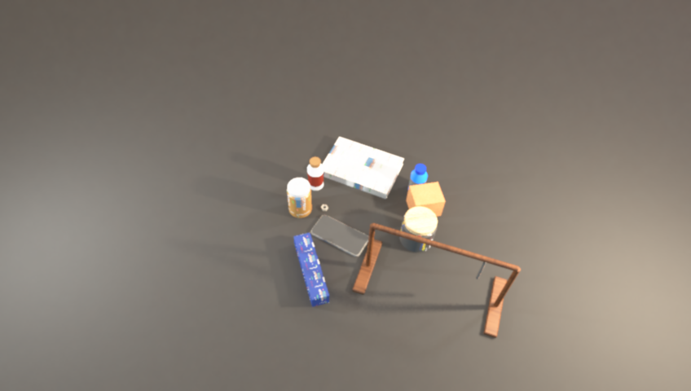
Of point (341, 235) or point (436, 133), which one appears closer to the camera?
point (341, 235)

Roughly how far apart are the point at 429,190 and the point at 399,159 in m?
0.167

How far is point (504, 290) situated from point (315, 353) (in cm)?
46.0

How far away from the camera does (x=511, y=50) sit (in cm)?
189.0

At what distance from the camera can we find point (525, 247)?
4.528ft

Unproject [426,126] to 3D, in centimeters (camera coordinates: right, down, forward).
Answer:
(25.8, -21.9, 164.2)

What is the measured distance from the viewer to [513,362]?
3.904 ft

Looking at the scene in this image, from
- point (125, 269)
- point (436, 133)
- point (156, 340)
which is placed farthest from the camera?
point (436, 133)

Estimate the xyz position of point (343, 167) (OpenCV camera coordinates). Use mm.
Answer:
(-6, -82, 1497)

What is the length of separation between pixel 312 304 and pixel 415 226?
32.0 centimetres

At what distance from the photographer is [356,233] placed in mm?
1382

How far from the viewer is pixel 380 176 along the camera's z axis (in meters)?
1.481

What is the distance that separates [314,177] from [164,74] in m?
0.722

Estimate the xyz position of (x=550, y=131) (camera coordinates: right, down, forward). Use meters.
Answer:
(0.653, -0.204, 1.644)

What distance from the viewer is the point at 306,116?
1.656 m

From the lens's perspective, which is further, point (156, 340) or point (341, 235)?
point (341, 235)

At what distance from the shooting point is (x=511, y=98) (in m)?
1.731

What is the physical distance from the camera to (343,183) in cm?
149.3

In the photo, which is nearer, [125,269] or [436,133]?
[125,269]

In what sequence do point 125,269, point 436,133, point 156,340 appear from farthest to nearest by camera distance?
point 436,133
point 125,269
point 156,340

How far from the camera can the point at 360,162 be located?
151.0 centimetres

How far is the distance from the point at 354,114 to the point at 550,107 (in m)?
0.651

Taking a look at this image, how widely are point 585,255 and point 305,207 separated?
0.754 meters
